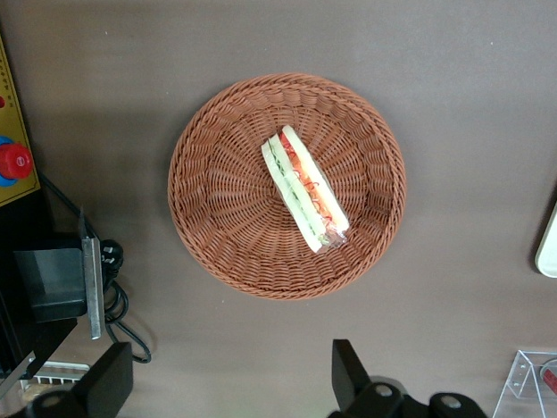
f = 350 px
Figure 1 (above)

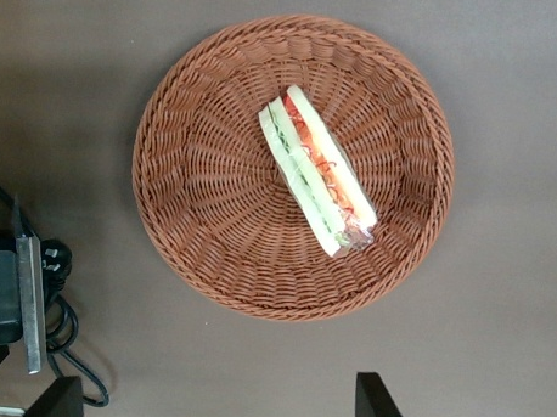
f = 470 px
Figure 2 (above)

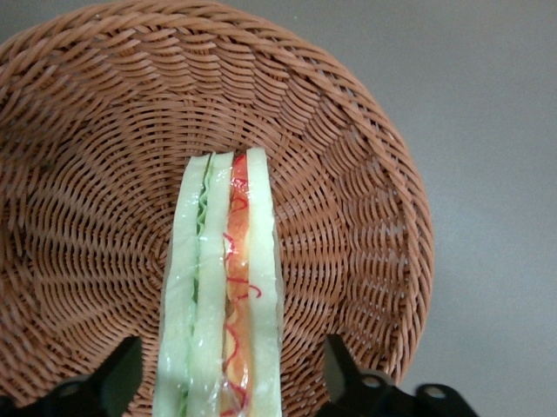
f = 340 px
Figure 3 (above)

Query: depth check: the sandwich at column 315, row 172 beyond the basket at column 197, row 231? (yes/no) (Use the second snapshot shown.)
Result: no
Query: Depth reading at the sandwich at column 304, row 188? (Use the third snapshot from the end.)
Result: 38.0 cm
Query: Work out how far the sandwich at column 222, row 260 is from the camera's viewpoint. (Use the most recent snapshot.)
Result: 15.3 cm
